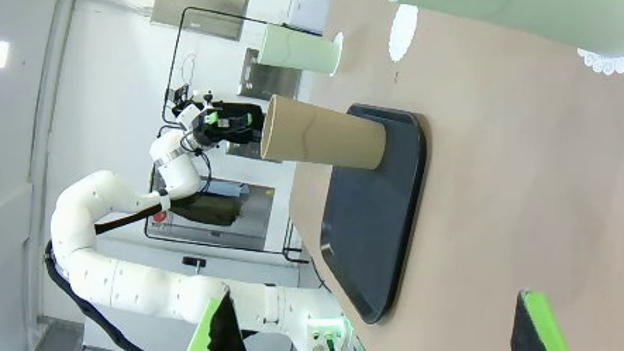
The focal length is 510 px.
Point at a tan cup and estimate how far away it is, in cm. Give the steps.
Pixel: (304, 133)
Edge pixels: (266, 126), (385, 139)
Apparent size = √((385 − 266)² + (139 − 126)²) = 120 px
Real size ≈ 16.2 cm
Distance = focal length × real size / apparent size = 510 × 16.2 / 120 = 68.8 cm
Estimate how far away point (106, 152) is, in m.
4.03
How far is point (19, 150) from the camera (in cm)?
328.6
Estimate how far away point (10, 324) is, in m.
3.36
